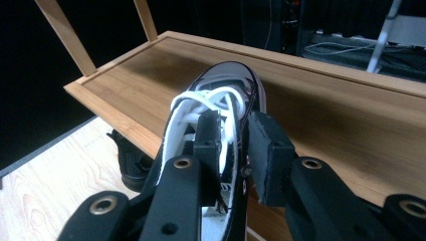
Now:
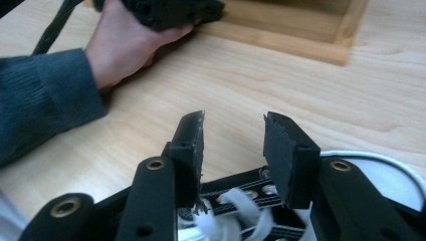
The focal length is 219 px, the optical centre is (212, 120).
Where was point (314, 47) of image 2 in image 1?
out of view
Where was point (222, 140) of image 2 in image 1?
out of view
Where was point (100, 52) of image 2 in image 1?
out of view
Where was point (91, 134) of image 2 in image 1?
out of view
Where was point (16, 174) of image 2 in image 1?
out of view
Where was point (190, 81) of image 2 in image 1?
out of view
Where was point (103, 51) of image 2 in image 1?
out of view
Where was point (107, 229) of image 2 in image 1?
on the gripper
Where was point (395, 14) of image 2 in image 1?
out of view
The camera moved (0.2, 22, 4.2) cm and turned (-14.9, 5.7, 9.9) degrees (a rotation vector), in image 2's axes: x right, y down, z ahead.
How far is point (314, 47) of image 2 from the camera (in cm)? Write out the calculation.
Match in image 1: out of view, so can't triangulate
Depth ≈ 25.4 cm
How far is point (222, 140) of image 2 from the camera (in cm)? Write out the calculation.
Match in image 1: out of view, so can't triangulate
Depth ≈ 23.0 cm
